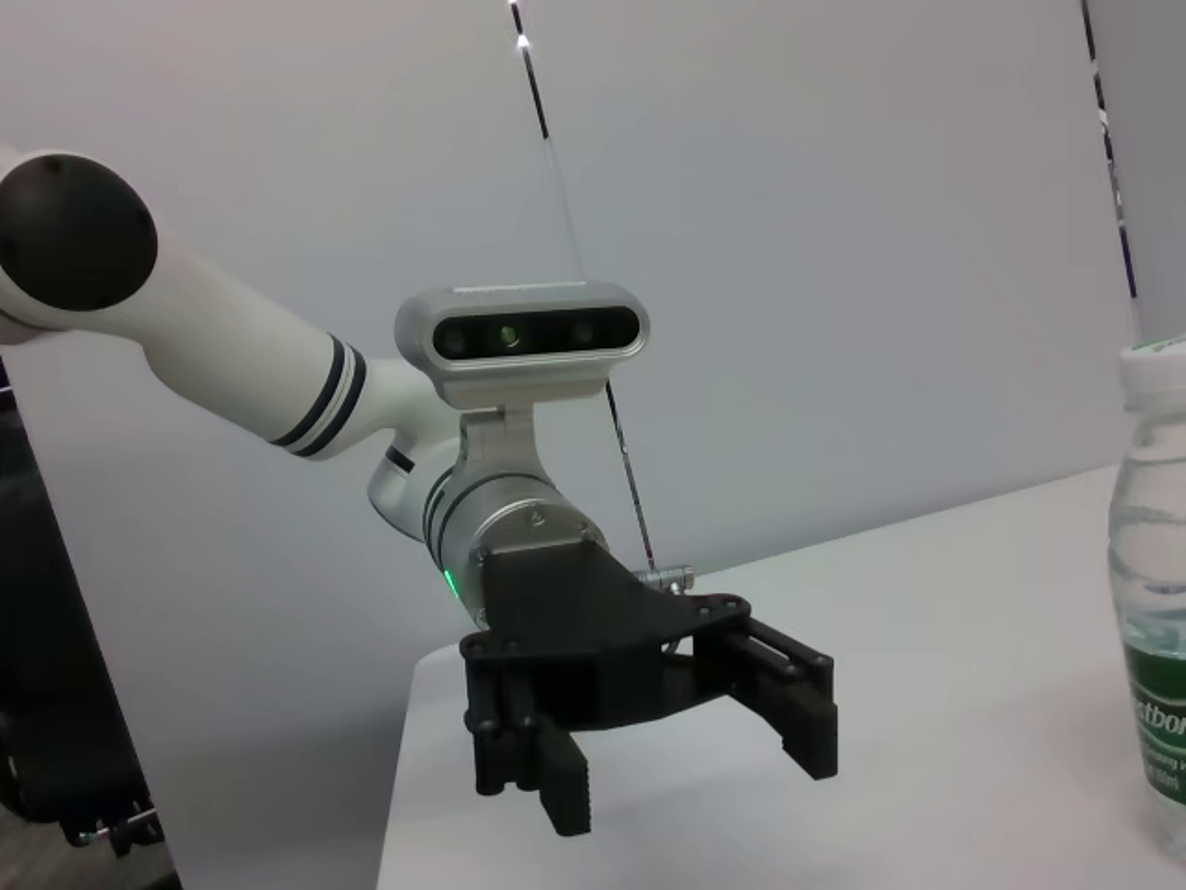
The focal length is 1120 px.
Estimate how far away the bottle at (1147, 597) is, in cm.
37.9
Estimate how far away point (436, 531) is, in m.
0.48
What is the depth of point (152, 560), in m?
0.81
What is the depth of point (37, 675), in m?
1.20
